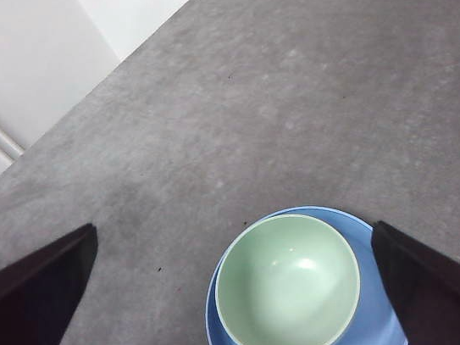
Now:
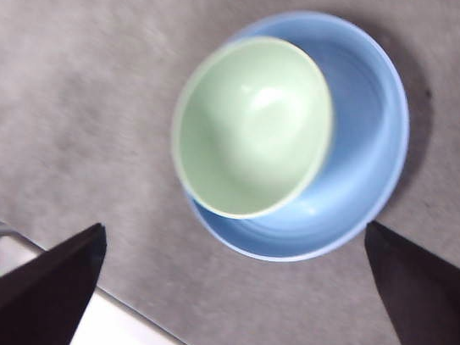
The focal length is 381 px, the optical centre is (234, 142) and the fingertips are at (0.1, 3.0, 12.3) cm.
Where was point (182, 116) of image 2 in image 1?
[228, 253]
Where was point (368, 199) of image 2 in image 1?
out of view
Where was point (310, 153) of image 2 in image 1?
[327, 327]
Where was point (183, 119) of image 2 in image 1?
[228, 256]
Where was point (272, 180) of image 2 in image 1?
[287, 337]
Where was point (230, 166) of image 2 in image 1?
[253, 309]
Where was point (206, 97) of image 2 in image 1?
[250, 245]
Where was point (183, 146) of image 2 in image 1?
[221, 278]
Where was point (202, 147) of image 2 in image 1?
[235, 285]
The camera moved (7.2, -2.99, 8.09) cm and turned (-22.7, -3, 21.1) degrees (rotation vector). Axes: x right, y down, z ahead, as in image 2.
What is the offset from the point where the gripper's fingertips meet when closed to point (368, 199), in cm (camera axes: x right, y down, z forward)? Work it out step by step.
Match in image 1: out of view, so can't triangulate
Depth by eye ≈ 27.3 cm
Right of the camera = (x - centre x) * depth / focal length = (368 - 234) * 27.3 / 381 = 9.6 cm
Down from the camera = (y - centre y) * depth / focal length = (199 - 142) * 27.3 / 381 = 4.1 cm
From the fingertips = (right, down, depth) - fingertips = (9.6, 4.1, 27.3) - (0.1, 3.0, 12.3) = (9.5, 1.1, 15.0) cm
Between the fingers? no
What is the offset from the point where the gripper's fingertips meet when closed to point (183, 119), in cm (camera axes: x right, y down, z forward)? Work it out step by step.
Match in image 1: (228, 256)
Lens distortion: small
Without the rotation = (228, 256) rotated by (22.7, 3, -21.1) degrees = (260, 96)
Parallax in x = 260 - 183 = 77 px
Pixels from centre = 260 - 234 = 26 px
Depth = (focal length * move right - pixels from centre * move ahead) / parallax = (381 * 7.2 - 26 * 8.09) / 77 = (2743.2 - 210.34) / 77 = 2532.86 / 77 = 32.9 cm
Right of the camera = (x - centre x) * depth / focal length = (183 - 234) * 32.9 / 381 = -4.4 cm
Down from the camera = (y - centre y) * depth / focal length = (119 - 142) * 32.9 / 381 = -2.0 cm
From the fingertips = (right, down, depth) - fingertips = (-4.4, -2.0, 32.9) - (0.1, 3.0, 12.3) = (-4.5, -5.0, 20.6) cm
Between the fingers? no
